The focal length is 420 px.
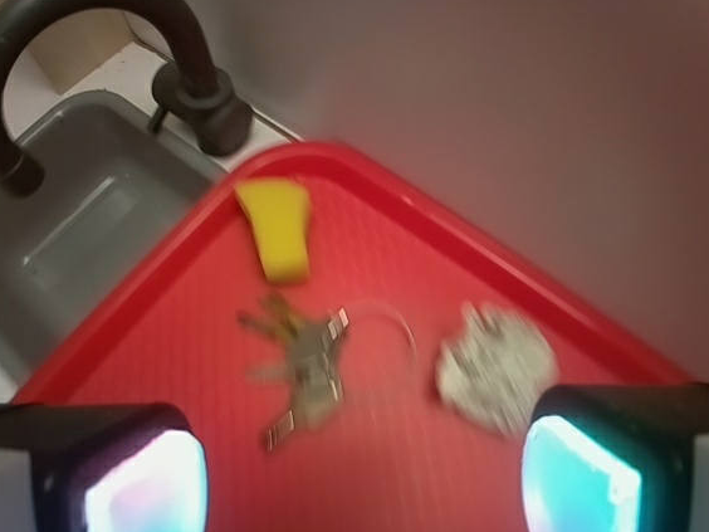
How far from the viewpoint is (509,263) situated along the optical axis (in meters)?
0.266

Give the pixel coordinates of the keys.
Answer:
[301,366]

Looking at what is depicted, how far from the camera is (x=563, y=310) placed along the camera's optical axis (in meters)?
0.255

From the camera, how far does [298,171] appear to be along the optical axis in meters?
0.309

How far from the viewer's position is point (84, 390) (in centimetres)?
24.5

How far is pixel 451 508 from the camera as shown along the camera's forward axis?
0.736ft

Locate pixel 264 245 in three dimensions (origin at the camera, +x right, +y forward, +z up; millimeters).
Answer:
(-58, 267, 13)

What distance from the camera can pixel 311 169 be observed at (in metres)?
0.308

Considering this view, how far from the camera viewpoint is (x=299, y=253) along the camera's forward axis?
0.268 metres

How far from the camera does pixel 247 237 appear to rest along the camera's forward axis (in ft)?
0.951

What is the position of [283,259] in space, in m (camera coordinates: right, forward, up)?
(-0.045, 0.266, 0.004)

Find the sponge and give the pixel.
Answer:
(279, 228)
